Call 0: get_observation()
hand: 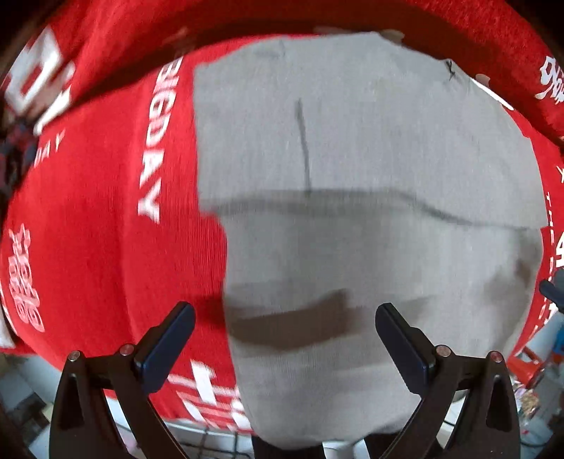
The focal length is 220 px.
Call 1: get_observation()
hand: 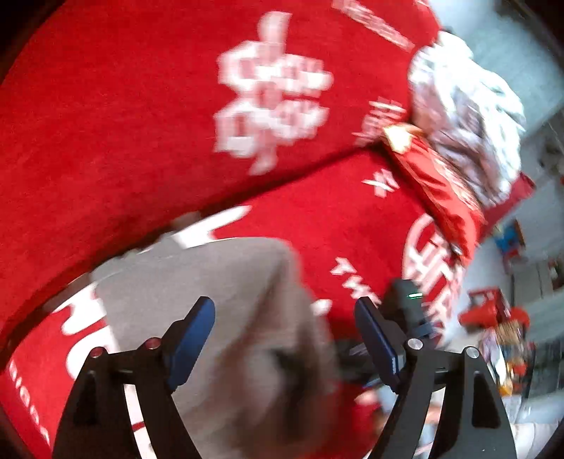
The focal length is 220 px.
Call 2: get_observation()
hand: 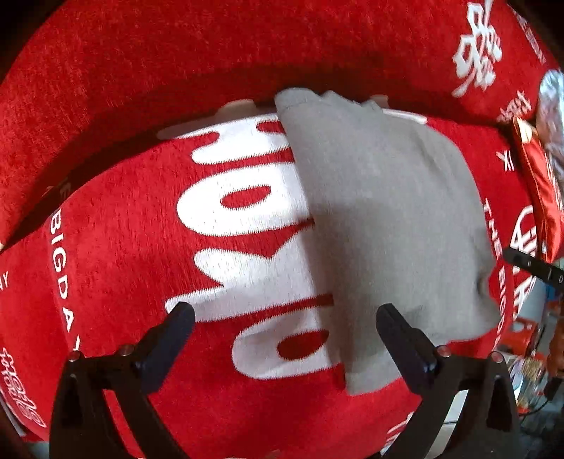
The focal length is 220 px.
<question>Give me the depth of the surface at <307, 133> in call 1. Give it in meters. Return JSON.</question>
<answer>{"estimate_m": 0.302}</answer>
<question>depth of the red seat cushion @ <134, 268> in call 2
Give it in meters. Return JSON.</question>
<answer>{"estimate_m": 0.205}</answer>
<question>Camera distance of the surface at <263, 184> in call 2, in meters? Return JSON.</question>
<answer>{"estimate_m": 0.230}</answer>
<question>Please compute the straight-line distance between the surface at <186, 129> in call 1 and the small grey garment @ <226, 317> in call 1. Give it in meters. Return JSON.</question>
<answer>{"estimate_m": 0.223}</answer>
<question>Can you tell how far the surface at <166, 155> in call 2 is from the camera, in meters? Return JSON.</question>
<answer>{"estimate_m": 0.223}</answer>
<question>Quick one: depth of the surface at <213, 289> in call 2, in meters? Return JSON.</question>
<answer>{"estimate_m": 0.210}</answer>
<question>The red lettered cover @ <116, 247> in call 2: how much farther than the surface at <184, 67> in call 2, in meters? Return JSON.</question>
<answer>{"estimate_m": 0.068}</answer>
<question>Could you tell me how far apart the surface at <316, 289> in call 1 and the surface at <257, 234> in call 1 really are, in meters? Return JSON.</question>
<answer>{"estimate_m": 0.123}</answer>
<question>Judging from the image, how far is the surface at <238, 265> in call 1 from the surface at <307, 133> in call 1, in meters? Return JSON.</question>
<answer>{"estimate_m": 0.219}</answer>
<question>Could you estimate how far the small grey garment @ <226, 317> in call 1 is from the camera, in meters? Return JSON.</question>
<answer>{"estimate_m": 0.256}</answer>
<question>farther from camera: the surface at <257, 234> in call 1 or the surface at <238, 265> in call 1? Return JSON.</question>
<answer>{"estimate": "surface at <257, 234> in call 1"}</answer>
